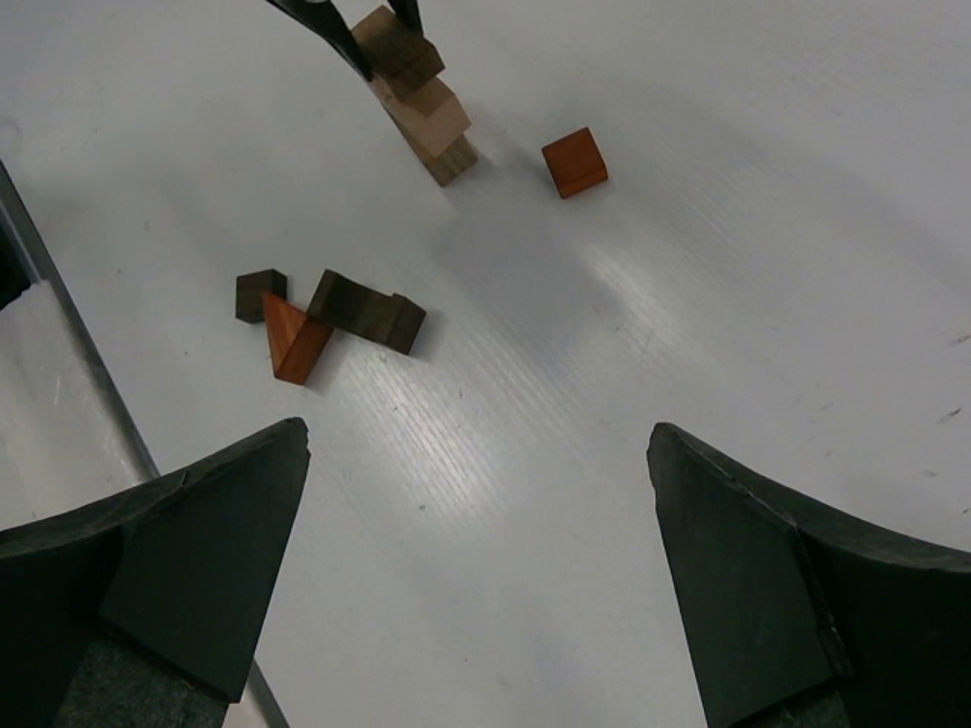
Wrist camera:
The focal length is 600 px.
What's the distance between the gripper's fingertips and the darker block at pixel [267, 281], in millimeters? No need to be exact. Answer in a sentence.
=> From the end effector fingertips to the darker block at pixel [267, 281] it is 287 mm.
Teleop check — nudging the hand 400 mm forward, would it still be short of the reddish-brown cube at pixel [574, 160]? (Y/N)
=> N
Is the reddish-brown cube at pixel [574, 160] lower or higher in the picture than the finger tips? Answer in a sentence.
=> The reddish-brown cube at pixel [574, 160] is higher in the picture.
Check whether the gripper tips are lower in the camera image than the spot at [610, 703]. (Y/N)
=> N.
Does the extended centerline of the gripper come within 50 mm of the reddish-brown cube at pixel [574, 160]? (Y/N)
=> N
